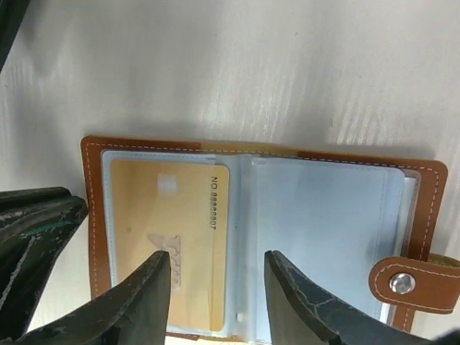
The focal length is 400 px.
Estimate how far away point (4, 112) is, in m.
0.189
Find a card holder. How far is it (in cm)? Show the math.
Location: (215, 202)
Edge pixels: (89, 235), (429, 253)
Span in the image = √((429 − 89)² + (253 − 235)²) = 340 px
Physical span ≈ 15.8 cm
Depth = focal length × physical span / span in the image = 400 × 15.8 / 340 = 18.6 cm
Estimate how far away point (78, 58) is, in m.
0.174
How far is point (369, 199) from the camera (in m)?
0.159
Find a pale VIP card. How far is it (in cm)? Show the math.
Location: (169, 195)
Edge pixels: (114, 243), (225, 247)
Span in the image = √((225 − 114)² + (247 − 243)²) = 111 px
Physical span ≈ 5.4 cm
Depth = focal length × physical span / span in the image = 400 × 5.4 / 111 = 19.5 cm
